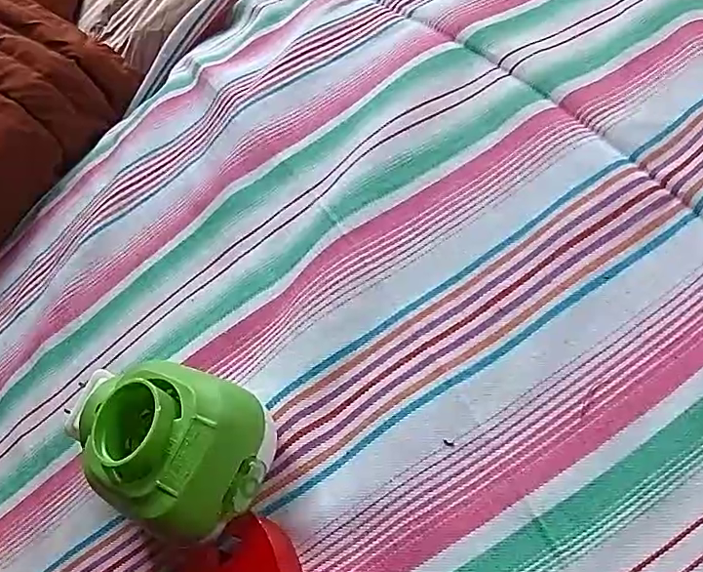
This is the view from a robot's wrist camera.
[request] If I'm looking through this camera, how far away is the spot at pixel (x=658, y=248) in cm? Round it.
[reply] 17
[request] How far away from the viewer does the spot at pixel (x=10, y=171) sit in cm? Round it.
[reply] 33
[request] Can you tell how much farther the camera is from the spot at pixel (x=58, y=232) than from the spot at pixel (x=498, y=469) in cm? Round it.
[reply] 16
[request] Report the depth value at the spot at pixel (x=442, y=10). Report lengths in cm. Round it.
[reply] 28
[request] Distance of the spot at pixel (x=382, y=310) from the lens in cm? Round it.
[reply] 19
